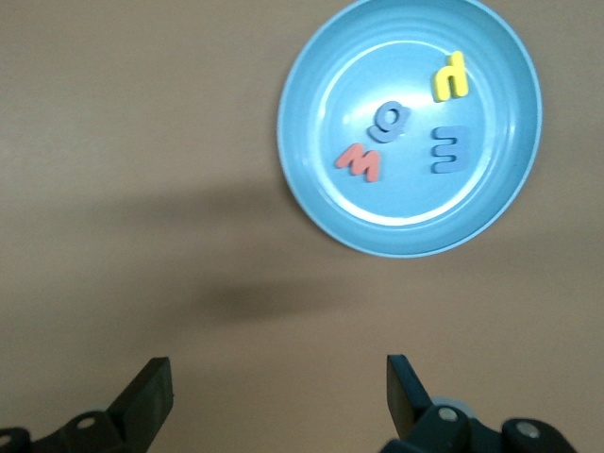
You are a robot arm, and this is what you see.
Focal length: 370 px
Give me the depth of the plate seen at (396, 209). Depth: 307 millimetres.
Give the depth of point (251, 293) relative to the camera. Estimated at 330 millimetres.
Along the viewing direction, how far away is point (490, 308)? 330 millimetres from the camera.
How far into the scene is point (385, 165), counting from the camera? Close to 301 millimetres.
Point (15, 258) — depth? The camera is 324 millimetres from point (15, 258).
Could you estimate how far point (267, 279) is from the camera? 327 millimetres, roughly.
